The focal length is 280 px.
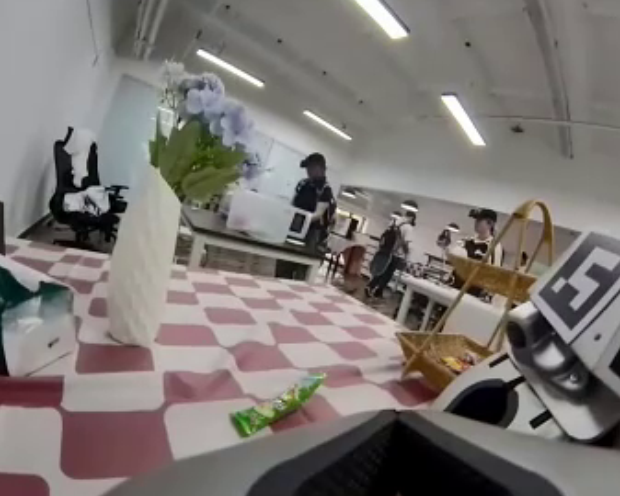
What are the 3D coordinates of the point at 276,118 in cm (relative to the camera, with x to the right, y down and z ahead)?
(-73.0, -256.7, 542.9)

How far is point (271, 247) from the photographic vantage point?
1560mm

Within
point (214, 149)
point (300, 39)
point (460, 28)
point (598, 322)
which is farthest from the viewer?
point (300, 39)

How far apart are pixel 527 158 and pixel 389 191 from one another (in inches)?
106.58

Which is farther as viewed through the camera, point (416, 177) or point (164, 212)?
point (416, 177)

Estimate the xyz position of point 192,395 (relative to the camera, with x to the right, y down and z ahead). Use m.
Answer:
(-0.121, 0.140, 0.252)

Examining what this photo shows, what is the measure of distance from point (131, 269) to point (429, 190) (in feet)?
17.11

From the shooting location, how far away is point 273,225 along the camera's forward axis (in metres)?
1.72

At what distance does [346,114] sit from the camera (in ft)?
18.82

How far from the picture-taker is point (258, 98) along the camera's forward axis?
5.14 m

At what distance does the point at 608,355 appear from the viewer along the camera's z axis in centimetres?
6.0

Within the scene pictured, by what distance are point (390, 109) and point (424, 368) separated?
18.561 feet

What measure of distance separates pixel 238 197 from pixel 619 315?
174.9 centimetres

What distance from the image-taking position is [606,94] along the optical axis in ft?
5.53

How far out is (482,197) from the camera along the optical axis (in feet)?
13.20

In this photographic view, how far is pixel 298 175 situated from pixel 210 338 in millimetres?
5767

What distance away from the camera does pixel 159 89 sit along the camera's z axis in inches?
167.83

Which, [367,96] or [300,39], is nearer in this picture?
[300,39]

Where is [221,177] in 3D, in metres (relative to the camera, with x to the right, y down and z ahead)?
(-0.105, -0.083, 0.330)

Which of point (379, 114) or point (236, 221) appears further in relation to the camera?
point (379, 114)

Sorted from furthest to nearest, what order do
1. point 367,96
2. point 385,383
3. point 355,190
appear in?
point 355,190 > point 367,96 > point 385,383

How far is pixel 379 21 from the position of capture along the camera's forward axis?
1977 mm

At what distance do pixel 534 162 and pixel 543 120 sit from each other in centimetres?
146.0
